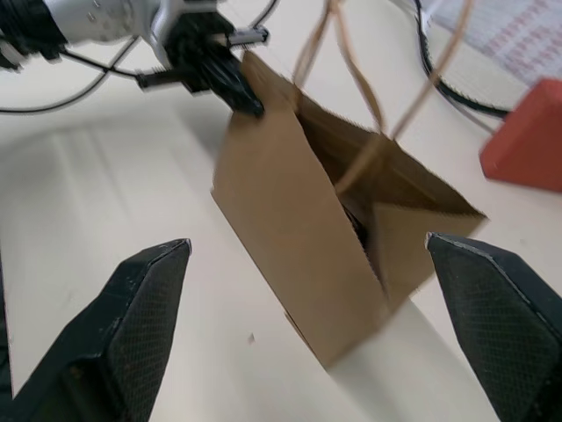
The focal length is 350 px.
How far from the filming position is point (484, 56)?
2.053 feet

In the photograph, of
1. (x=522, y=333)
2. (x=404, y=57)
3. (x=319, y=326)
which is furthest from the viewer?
(x=404, y=57)

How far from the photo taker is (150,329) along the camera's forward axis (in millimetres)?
73

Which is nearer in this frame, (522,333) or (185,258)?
(522,333)

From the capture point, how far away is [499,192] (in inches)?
16.80

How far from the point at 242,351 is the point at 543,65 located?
69.9 cm

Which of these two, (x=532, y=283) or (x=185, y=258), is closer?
(x=532, y=283)

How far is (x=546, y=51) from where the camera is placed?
1.975 feet

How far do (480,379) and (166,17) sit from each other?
0.914 ft

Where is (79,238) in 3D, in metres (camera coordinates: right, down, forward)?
(-0.172, 0.024, 0.300)

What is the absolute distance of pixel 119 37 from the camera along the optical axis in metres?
0.29

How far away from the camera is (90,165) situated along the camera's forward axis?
341 millimetres

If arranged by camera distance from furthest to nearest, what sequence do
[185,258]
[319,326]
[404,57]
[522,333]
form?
[404,57], [319,326], [185,258], [522,333]

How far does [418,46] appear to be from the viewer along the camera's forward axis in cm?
59.9

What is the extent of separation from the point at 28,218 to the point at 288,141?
0.798 ft

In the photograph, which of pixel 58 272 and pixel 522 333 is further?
pixel 58 272

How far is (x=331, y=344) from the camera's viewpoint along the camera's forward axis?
0.805ft

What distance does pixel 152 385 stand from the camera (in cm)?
7.4

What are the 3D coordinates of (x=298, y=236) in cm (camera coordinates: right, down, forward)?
(1.5, 1.8, 24.3)

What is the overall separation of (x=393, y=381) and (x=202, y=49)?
0.29 metres

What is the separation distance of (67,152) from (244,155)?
0.20 metres

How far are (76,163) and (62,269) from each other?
0.369 ft

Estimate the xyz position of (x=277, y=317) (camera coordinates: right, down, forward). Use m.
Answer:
(0.000, 0.089, 0.288)
